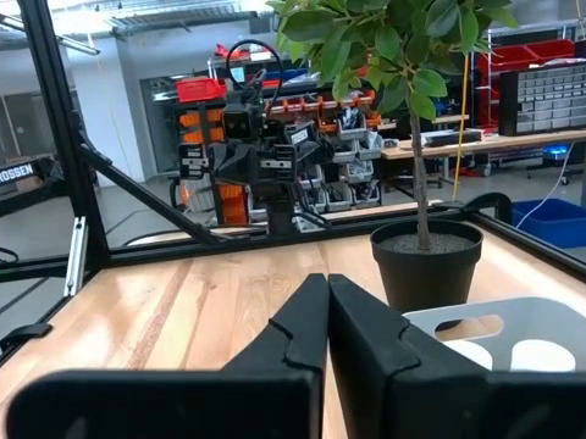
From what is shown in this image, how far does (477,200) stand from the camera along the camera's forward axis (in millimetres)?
745

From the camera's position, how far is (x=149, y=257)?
73.8 cm

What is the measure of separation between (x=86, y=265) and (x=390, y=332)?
75.5cm

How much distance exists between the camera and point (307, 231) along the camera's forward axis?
749mm

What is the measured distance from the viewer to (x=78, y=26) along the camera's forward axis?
442.7 centimetres

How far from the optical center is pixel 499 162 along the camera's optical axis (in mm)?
4269

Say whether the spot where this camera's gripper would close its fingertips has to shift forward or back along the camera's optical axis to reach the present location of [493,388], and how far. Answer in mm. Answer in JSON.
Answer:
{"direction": "back", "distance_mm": 74}

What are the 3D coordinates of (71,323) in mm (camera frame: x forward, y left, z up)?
(537, 307, -145)

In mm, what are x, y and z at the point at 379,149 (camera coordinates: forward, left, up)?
(2178, -469, 384)

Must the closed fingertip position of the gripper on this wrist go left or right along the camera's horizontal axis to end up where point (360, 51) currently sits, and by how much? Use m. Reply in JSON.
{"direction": "right", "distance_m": 0.052}

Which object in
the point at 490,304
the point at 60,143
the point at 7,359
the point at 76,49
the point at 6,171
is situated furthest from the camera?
the point at 76,49

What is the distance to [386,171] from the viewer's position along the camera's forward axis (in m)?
2.52

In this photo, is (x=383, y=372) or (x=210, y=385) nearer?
(x=210, y=385)

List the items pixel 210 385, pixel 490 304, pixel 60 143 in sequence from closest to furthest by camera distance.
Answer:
pixel 210 385 < pixel 490 304 < pixel 60 143

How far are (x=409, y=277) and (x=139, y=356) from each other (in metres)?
0.31

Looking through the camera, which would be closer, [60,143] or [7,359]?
[7,359]

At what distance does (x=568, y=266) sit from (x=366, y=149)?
173.6 centimetres

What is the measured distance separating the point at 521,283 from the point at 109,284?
61.9 centimetres

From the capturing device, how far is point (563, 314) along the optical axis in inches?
11.93

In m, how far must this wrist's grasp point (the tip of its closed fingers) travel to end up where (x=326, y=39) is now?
0.30

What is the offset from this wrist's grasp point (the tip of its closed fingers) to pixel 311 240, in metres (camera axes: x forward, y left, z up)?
(0.638, -0.027, -0.021)

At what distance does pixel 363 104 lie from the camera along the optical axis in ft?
7.02

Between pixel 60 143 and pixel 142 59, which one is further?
pixel 142 59

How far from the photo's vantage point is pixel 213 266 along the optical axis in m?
0.68

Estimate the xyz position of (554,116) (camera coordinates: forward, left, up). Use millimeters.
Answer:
(2217, -1455, 574)

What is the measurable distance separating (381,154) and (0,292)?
2.82 meters

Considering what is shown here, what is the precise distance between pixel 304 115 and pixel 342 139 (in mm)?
256
